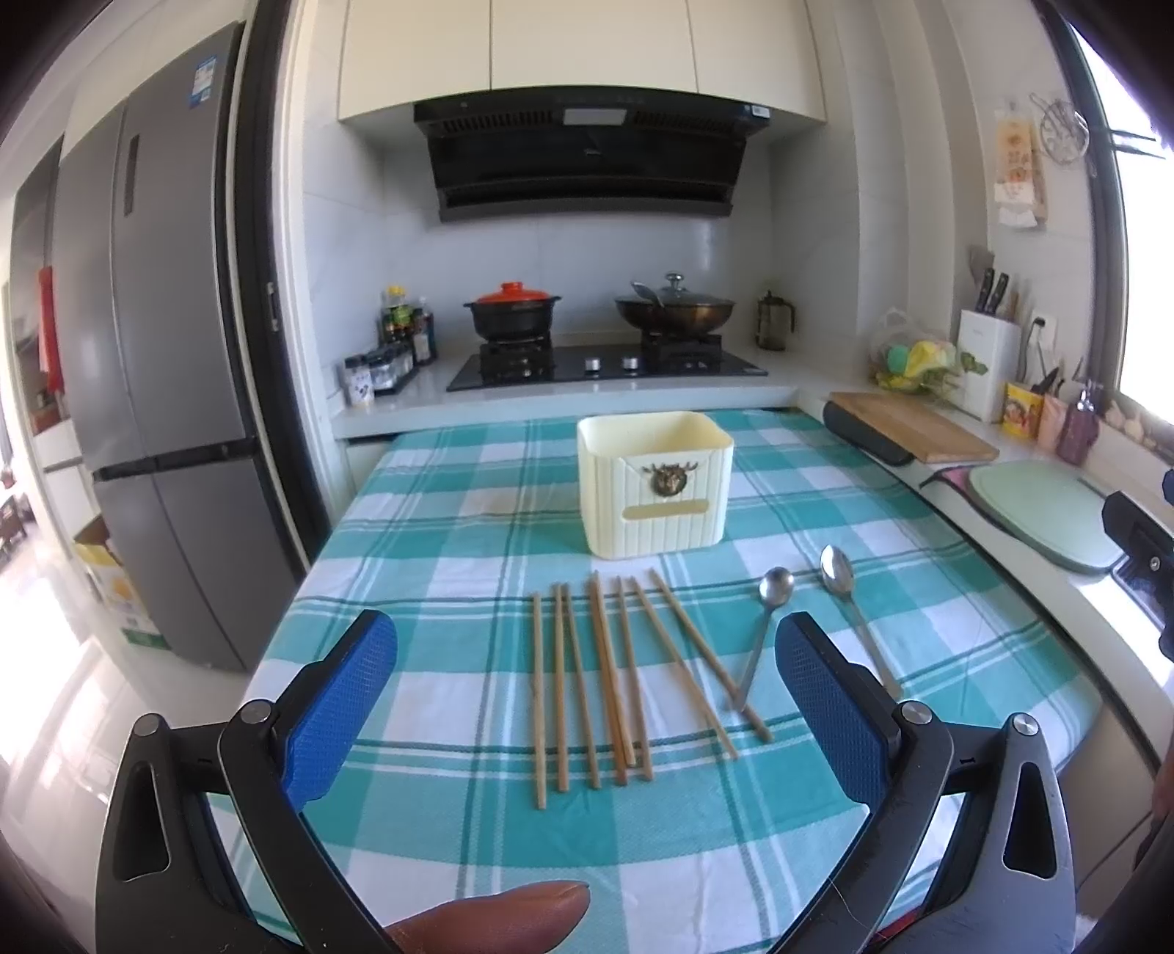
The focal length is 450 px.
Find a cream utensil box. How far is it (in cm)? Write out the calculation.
Pixel: (654, 475)
Opposite edges: (580, 489), (729, 480)
Span in pixels = √((729 − 580)² + (489 − 480)²) = 149 px
Actual span ≈ 16.2 cm
Depth = focal length × actual span ÷ span in pixels = 450 × 16.2 ÷ 149 = 48.9 cm
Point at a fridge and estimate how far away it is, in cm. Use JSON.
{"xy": [230, 544], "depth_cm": 89.7}
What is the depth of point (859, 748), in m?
0.064
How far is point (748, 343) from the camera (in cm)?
142.5
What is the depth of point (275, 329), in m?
0.685
